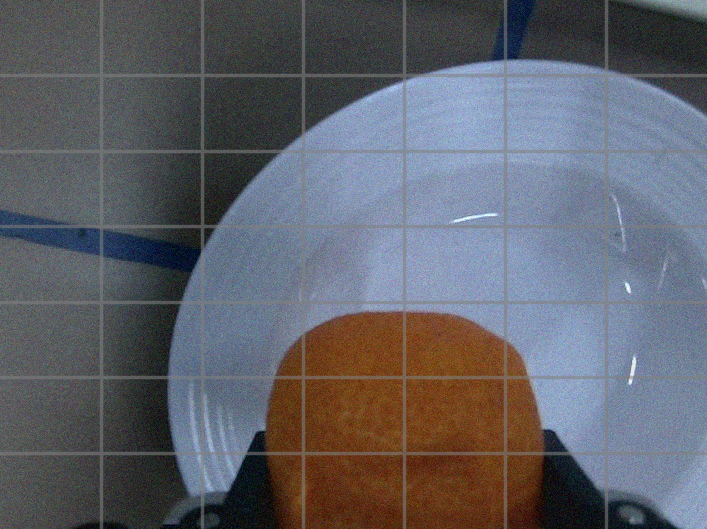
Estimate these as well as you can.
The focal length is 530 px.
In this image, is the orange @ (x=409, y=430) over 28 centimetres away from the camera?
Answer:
no
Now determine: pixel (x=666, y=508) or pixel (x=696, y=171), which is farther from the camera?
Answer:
Pixel (x=666, y=508) is further away.
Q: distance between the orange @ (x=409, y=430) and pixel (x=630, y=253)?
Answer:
~11.7 centimetres
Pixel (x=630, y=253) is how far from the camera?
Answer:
Its depth is about 18.8 centimetres.
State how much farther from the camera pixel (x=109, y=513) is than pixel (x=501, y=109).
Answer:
Close to 6.3 centimetres.
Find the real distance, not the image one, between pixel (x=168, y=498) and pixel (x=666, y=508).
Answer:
It's about 19.9 centimetres.
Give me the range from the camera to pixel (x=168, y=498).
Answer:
Looks like 22.5 centimetres.
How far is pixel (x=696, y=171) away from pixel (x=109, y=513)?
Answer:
Close to 25.8 centimetres.
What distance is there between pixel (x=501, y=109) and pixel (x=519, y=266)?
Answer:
That's roughly 6.1 centimetres.
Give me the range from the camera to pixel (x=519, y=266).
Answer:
About 19.6 centimetres.
